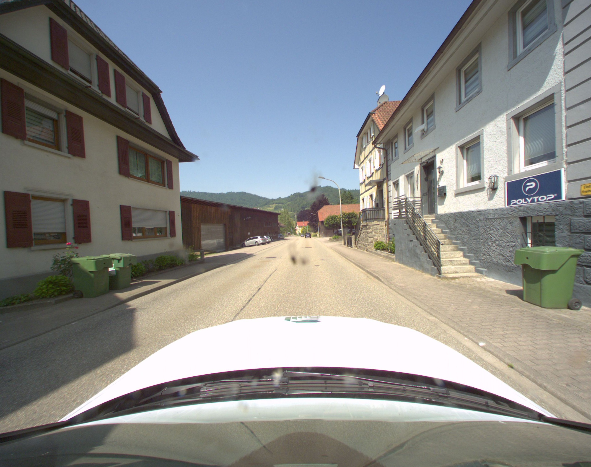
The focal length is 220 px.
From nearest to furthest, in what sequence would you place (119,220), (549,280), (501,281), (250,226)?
(549,280) → (501,281) → (119,220) → (250,226)

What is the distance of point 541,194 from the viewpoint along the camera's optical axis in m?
4.73

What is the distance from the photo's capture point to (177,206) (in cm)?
1359

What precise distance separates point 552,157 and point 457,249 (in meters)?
3.45

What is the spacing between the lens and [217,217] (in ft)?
109

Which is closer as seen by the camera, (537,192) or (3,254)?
(537,192)

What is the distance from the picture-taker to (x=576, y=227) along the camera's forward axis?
161 inches

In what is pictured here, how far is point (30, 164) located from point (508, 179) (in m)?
13.1

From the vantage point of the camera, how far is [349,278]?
7.42 m

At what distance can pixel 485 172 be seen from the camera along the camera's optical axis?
20.4 feet

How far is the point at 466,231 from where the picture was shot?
7059mm

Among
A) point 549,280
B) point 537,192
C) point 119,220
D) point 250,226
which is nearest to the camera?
point 549,280

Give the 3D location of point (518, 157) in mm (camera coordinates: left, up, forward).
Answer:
(-5348, 1789, 5401)

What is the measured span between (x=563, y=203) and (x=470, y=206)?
263 centimetres

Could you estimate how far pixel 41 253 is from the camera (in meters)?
6.63

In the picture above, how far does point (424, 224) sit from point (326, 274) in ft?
13.8

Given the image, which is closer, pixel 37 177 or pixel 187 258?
pixel 37 177

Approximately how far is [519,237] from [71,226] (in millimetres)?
13175

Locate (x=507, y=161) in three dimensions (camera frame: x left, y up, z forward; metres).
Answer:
(-5.19, 1.75, 5.52)

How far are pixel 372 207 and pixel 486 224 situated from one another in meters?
8.58

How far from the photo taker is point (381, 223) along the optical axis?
48.1 feet

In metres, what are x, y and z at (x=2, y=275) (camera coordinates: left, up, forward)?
(7.76, -1.12, 5.78)

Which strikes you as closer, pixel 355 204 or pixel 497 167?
pixel 497 167
